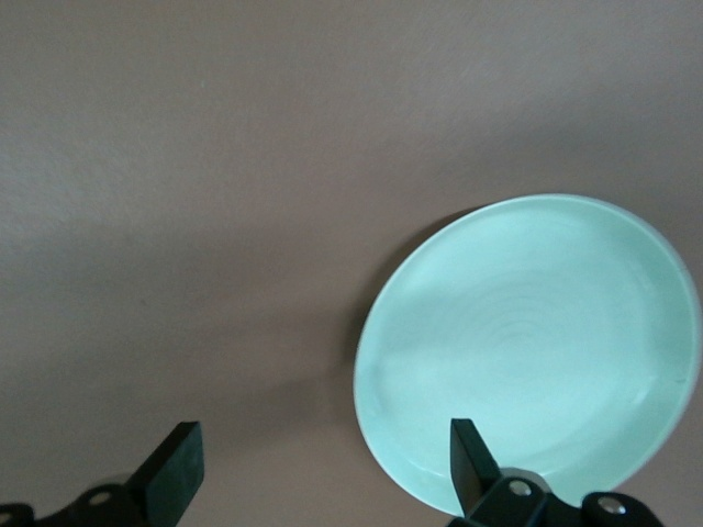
camera to the point at (35,337) distance pls
[1] 376 mm [2] 220 mm [3] 644 mm
2
the depth at the point at (515,350)?
[1] 115 mm [2] 55 mm [3] 239 mm
3
How far is the point at (631,186) from me, looking through this camera?
[1] 356 mm [2] 226 mm [3] 560 mm
2
Kindly provide the distance between the point at (509,315) and the point at (515,350).
[1] 48 mm [2] 104 mm [3] 22 mm [4] 10 mm
3
i need the depth for the point at (196,223)
[1] 397 mm [2] 212 mm [3] 1383 mm [4] 741 mm
2
Who's farther from the camera here, the point at (509,315) or the point at (450,45)?
[1] the point at (450,45) [2] the point at (509,315)
2
please estimate depth for the point at (344,293)
[1] 112 mm [2] 227 mm
2
